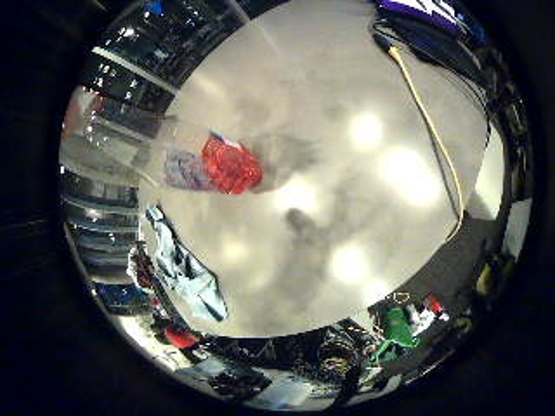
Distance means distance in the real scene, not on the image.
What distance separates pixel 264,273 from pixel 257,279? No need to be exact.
It comes to 2 cm.
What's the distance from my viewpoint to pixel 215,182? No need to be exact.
I'd estimate 13 cm.
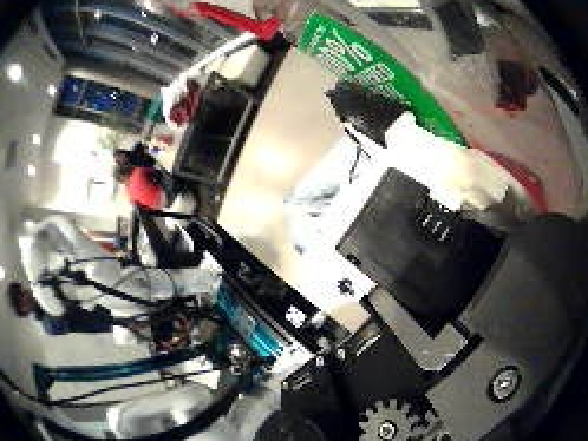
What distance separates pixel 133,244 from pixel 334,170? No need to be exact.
It comes to 166 cm.
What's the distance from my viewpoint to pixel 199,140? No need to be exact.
I'd estimate 228 cm.
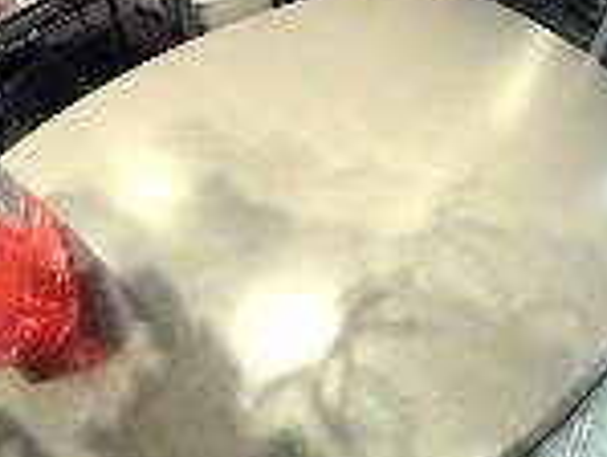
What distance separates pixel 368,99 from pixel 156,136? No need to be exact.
It comes to 14 cm.
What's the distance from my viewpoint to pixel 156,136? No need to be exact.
I'd estimate 18 cm.
